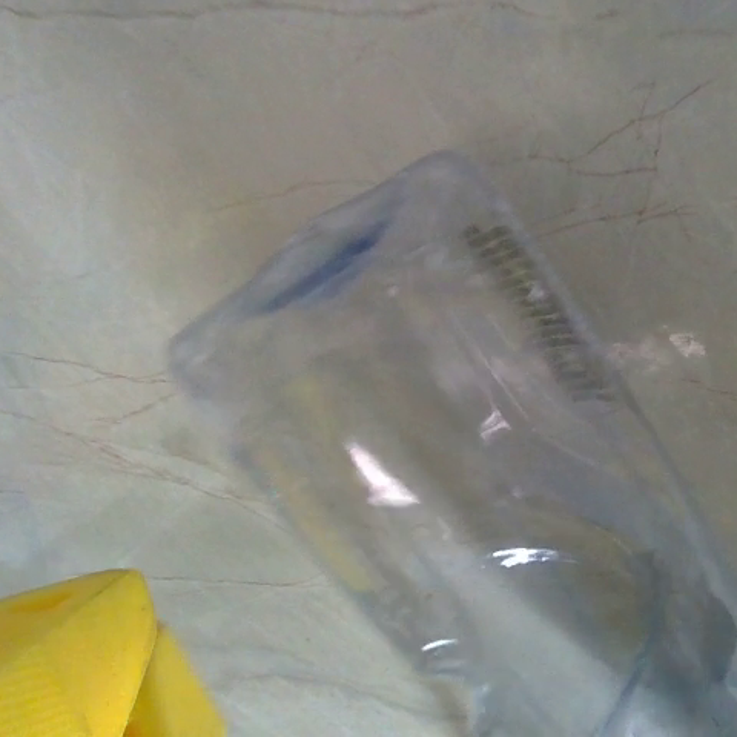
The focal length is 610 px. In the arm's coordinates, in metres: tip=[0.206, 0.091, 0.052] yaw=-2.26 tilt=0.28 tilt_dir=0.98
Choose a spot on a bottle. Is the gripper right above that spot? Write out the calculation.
Bottle: pixel (465, 478)
Going straight down, the gripper lands at: (506, 437)
Offset right in the picture ≈ -0.009 m
Offset up in the picture ≈ -0.013 m
Picture right, in the arm's axes = (cos(yaw), sin(yaw)) = (cos(-2.26), sin(-2.26)) = (-0.636, -0.772)
Picture up, in the arm's axes = (-sin(yaw), cos(yaw)) = (0.772, -0.636)
Move = offset right * picture right + offset up * picture up = -0.009 * (-0.636, -0.772) + (-0.013) * (0.772, -0.636) = (-0.004, 0.015) m
Target = tip + move = (0.206, 0.091) + (-0.004, 0.015) = (0.202, 0.106) m
Length of the move = sqrt((-0.004)^2 + 0.015^2) = 0.016 m
Lined up (within 0.02 m)? 0.016 < 0.02, so yes
